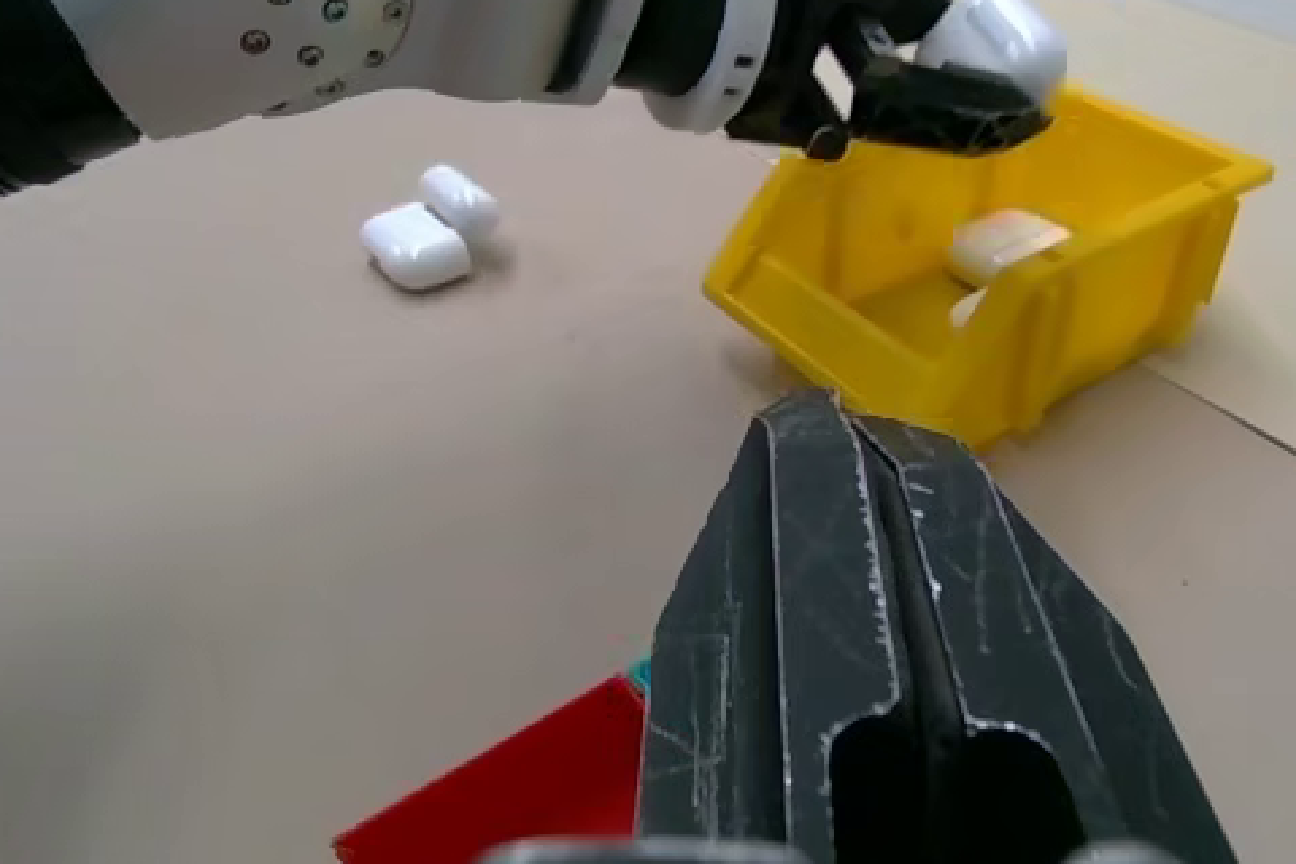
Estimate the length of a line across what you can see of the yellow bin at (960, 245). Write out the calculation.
Physical size ≈ 16.6 cm
Edges: (777, 173), (1184, 333)
Size in pixels = √((1184 - 777)² + (333 - 173)²) = 437 px
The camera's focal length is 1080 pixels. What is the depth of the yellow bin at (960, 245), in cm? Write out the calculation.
Depth = focal length · physical size / size in pixels = 1080 · 16.6 / 437 = 41.0 cm
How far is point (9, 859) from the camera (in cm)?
24.9
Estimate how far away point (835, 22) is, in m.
0.32
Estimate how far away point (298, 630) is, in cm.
30.4
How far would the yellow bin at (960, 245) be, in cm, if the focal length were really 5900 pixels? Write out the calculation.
Depth = focal length · physical size / size in pixels = 5900 · 16.6 / 437 = 224.1 cm
